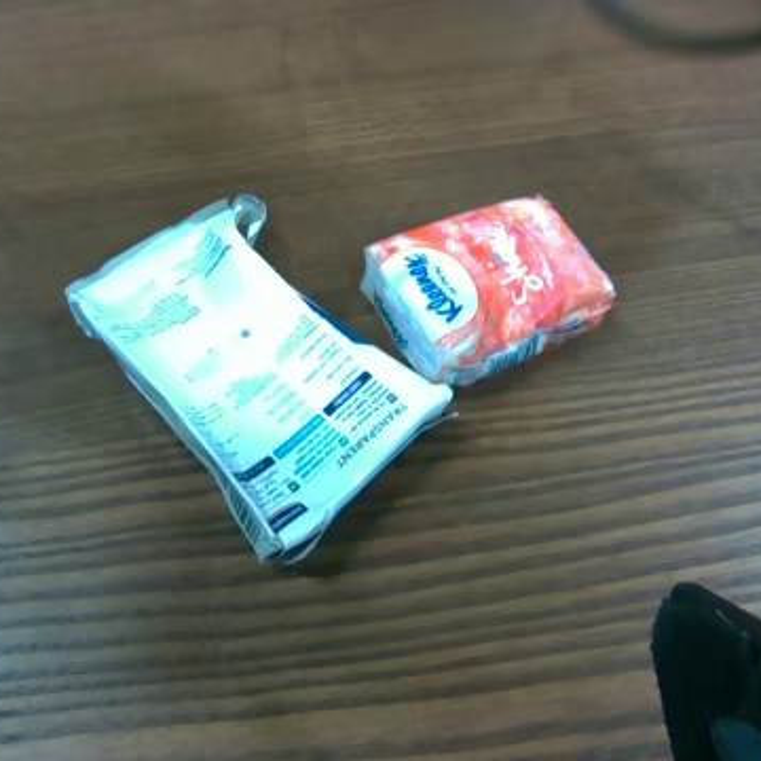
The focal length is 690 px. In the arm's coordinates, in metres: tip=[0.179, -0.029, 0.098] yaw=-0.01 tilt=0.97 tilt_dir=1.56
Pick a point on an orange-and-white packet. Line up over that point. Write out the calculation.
Orange-and-white packet: at (487, 286)
Going straight down, the gripper lands at: (299, 700)
Offset right in the picture: about 0.060 m
Offset up in the picture: about 0.124 m
Picture right, in the arm's axes = (cos(yaw), sin(yaw)) = (cos(-0.01), sin(-0.01)) = (1.000, -0.010)
Picture up, in the arm's axes = (-sin(yaw), cos(yaw)) = (0.010, 1.000)
Move = offset right * picture right + offset up * picture up = 0.060 * (1.000, -0.010) + 0.124 * (0.010, 1.000) = (0.061, 0.123) m
Goal = tip + move = (0.179, -0.029) + (0.061, 0.123) = (0.240, 0.094) m
Distance to move = sqrt(0.061^2 + 0.123^2) = 0.137 m
Lined up to begin with (within 0.02 m)? 0.137 >= 0.02, so no
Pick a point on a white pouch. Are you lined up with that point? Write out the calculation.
White pouch: at (294, 409)
Going straight down, the gripper lands at: (299, 700)
Offset right in the picture: about -0.003 m
Offset up in the picture: about 0.080 m
Picture right, in the arm's axes = (cos(yaw), sin(yaw)) = (cos(-0.01), sin(-0.01)) = (1.000, -0.010)
Picture up, in the arm's axes = (-sin(yaw), cos(yaw)) = (0.010, 1.000)
Move = offset right * picture right + offset up * picture up = -0.003 * (1.000, -0.010) + 0.080 * (0.010, 1.000) = (-0.002, 0.080) m
Goal = tip + move = (0.179, -0.029) + (-0.002, 0.080) = (0.177, 0.051) m
Distance to move = sqrt((-0.002)^2 + 0.080^2) = 0.080 m
Lined up (within 0.02 m)? 0.080 >= 0.02, so no
